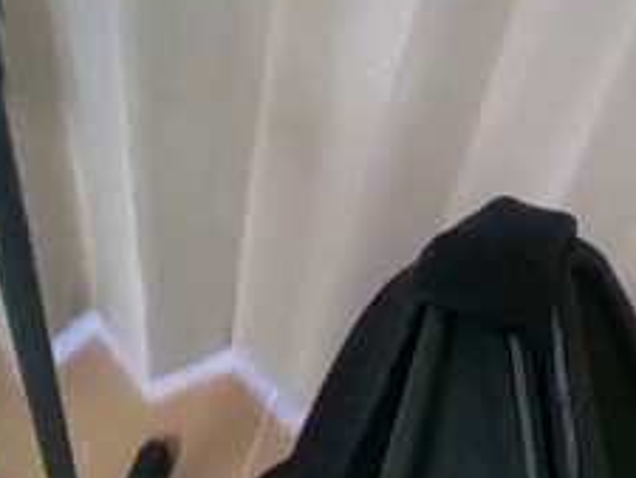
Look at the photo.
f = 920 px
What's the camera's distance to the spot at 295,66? Roughly 81.5 centimeters.
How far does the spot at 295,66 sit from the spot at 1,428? 61.5 centimeters or so.
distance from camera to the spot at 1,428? 114.5 centimeters.
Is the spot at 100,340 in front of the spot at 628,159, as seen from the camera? Nope
